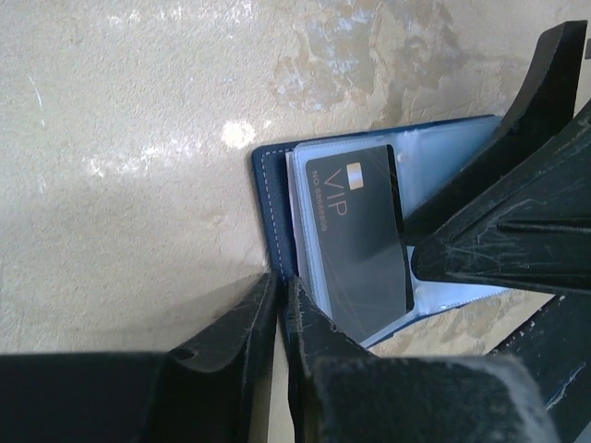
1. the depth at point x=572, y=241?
12.5cm
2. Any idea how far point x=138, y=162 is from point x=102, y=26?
4.6cm
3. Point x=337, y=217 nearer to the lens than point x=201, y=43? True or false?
False
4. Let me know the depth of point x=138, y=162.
12.5cm
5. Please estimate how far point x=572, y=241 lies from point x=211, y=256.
13.1cm
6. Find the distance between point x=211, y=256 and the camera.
13.9cm
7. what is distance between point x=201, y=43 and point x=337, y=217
8.7cm
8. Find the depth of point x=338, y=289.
15.8cm
